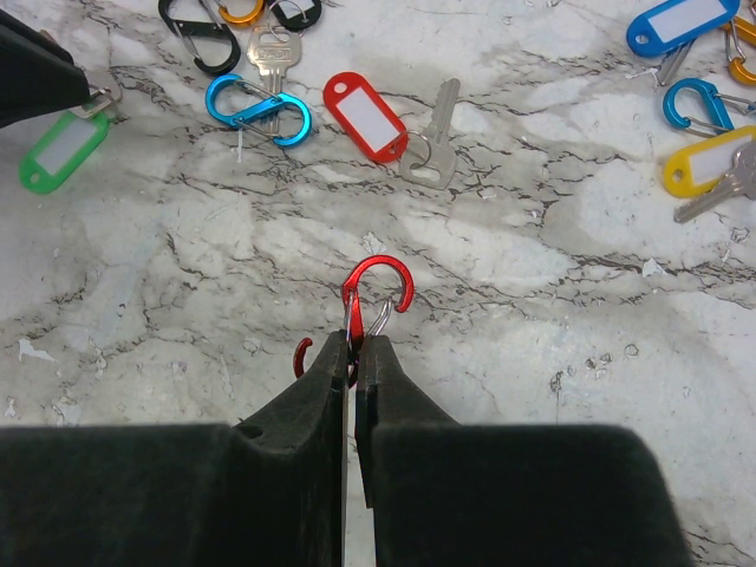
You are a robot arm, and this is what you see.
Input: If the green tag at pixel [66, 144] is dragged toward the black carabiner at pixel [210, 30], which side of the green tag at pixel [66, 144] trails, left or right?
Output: Left.
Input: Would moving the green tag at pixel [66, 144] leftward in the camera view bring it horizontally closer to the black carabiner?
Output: No.
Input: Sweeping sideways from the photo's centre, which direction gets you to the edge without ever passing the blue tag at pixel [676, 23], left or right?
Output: Left.
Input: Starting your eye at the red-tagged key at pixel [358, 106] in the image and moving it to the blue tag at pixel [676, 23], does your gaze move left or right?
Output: Right.
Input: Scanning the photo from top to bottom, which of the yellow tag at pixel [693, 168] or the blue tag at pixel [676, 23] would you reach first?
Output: The blue tag.
